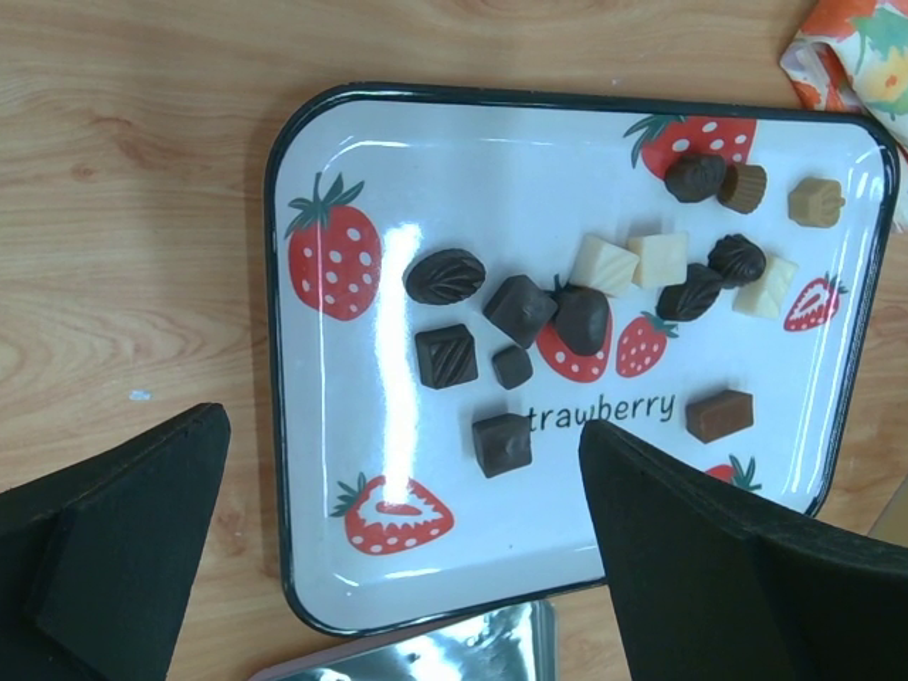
[INFO] the chocolate located at x=444, y=277 L/R: Right
[INFO] side offset the strawberry-printed white tray located at x=429, y=169: Right 0.9 cm
[INFO] the strawberry-printed white tray located at x=429, y=169 z-depth: 27.3 cm
[INFO] camera range to the chocolate located at x=444, y=277: 27.9 cm
